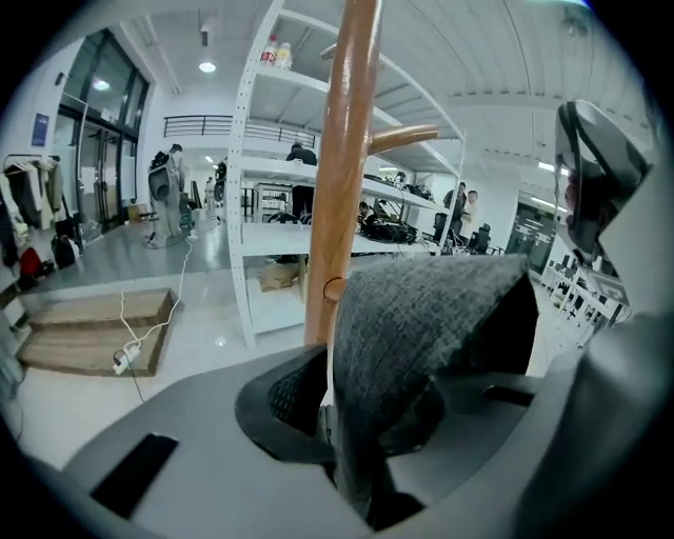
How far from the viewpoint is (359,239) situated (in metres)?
1.087

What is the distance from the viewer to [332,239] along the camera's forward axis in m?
0.106

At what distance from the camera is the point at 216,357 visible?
2.363 ft

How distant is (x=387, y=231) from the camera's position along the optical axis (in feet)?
3.868

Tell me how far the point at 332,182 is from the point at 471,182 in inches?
243.71

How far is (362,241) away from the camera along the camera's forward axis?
1051 millimetres

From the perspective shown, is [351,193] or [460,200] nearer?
[351,193]

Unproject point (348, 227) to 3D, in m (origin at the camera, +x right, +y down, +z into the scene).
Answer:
(0.008, -0.027, 0.105)

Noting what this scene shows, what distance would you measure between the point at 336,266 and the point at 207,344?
3.705 ft

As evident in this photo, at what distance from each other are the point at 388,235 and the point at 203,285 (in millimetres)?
1583

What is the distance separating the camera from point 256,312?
2.974 feet

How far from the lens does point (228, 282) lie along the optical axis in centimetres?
123.6

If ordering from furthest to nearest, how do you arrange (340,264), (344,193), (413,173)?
(413,173) → (340,264) → (344,193)

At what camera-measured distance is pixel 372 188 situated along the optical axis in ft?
2.712

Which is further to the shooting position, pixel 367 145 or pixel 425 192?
pixel 425 192

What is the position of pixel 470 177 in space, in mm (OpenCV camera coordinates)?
(4217, -2857, 3733)

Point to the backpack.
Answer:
(421, 317)

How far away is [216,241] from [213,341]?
151.1cm
